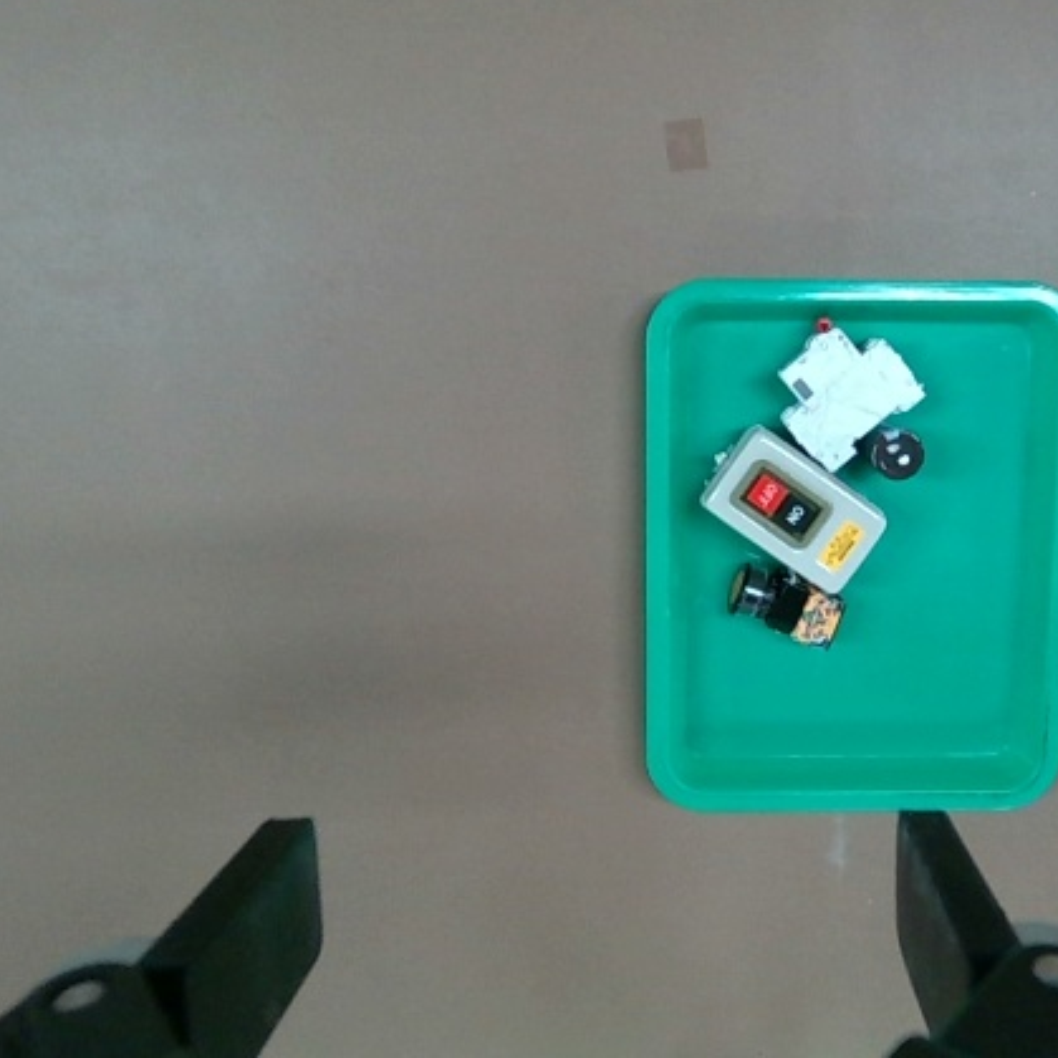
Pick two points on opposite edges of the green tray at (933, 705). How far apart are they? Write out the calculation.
Real size ≈ 32.8 cm
Edge pixels: (866, 284), (866, 809)
Size in pixels = 809 − 284 = 525 px
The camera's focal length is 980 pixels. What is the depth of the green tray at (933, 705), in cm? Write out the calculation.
Distance from the camera = focal length × real size ÷ size in pixels = 980 × 32.8 ÷ 525 = 61.2 cm
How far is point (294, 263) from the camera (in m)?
0.595
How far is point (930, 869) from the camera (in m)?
0.129
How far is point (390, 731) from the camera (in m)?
0.632
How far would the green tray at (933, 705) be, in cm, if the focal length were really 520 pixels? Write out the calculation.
Distance from the camera = focal length × real size ÷ size in pixels = 520 × 32.8 ÷ 525 = 32.5 cm
